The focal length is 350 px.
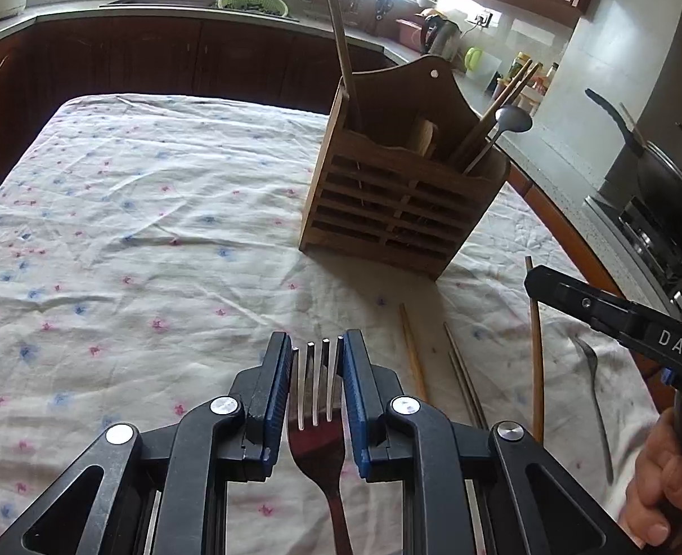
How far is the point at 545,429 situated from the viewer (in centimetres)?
25.2

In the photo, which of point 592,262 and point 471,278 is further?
point 592,262

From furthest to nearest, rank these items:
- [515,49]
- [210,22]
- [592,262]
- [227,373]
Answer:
[515,49], [210,22], [592,262], [227,373]

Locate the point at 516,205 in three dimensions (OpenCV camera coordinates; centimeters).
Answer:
(31.1, -11.9, 54.6)

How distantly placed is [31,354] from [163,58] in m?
1.278

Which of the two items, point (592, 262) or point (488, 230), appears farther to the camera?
point (592, 262)

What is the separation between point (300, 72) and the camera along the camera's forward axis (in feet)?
3.882

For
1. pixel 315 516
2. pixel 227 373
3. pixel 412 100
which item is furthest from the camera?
pixel 412 100

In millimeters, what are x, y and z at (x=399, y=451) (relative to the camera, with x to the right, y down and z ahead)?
(14, 40, 73)

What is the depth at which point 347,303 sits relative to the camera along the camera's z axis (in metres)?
0.279

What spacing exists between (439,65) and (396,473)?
29.3cm

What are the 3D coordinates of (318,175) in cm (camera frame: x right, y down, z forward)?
(-1.7, -7.9, 26.2)

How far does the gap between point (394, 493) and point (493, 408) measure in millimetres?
116

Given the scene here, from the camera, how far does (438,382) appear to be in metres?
0.255

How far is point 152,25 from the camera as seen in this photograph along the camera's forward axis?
2.828ft

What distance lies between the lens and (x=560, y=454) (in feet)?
0.772

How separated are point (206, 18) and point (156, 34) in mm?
199

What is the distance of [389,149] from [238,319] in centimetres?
16.2

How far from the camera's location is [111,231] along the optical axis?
0.242 meters

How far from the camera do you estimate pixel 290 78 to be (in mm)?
1192

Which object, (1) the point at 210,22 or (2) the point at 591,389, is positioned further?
(1) the point at 210,22

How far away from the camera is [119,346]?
18.8cm

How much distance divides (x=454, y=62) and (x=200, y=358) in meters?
1.651
